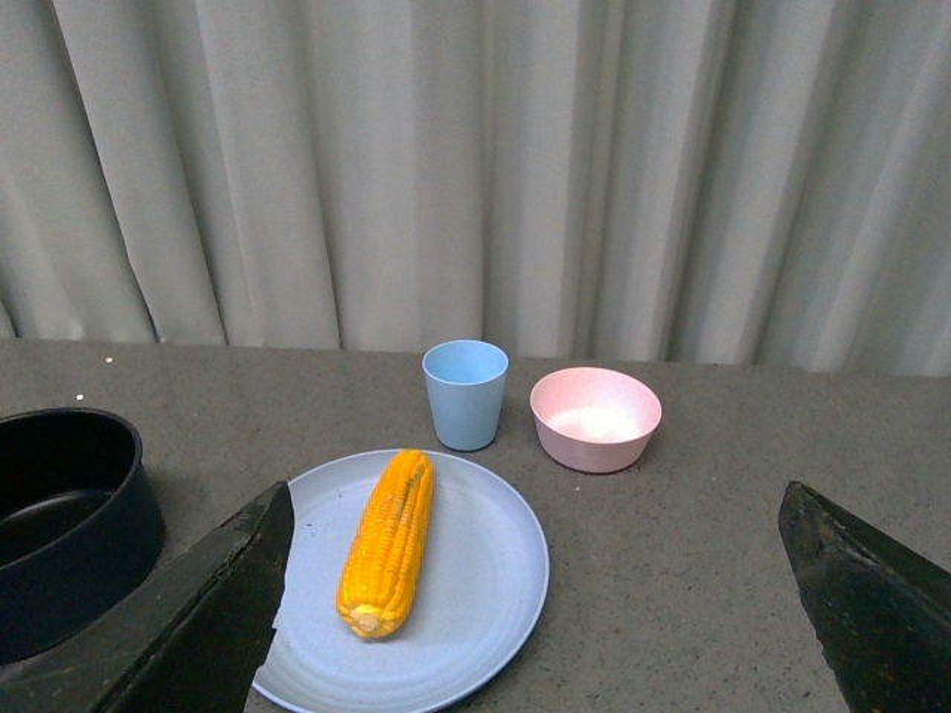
Operator: depth from camera for the corn
(Unit: centimetres) Digits only.
Robot: 37.2
Operator: I'm about to grab the corn. How wide is it (centimetres)? Digits only.
Robot: 4.6
